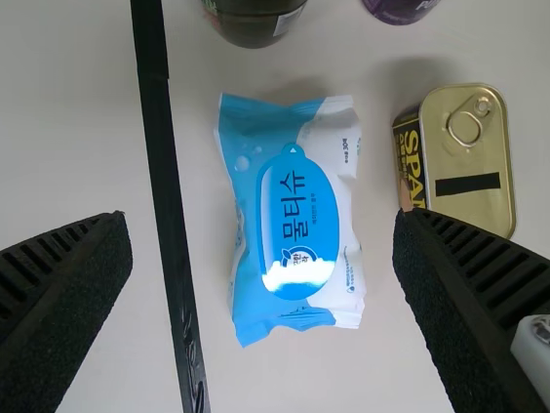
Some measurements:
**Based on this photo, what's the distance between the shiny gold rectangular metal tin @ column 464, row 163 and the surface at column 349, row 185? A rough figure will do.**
About 8 cm.

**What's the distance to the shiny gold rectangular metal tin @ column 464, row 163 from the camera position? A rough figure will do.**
About 23 cm.

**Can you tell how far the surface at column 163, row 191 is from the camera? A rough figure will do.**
About 26 cm.

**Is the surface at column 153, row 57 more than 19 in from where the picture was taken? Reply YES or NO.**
NO.

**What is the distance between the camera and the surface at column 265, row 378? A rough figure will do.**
About 27 cm.

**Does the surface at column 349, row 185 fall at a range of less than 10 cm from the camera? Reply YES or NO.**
NO.

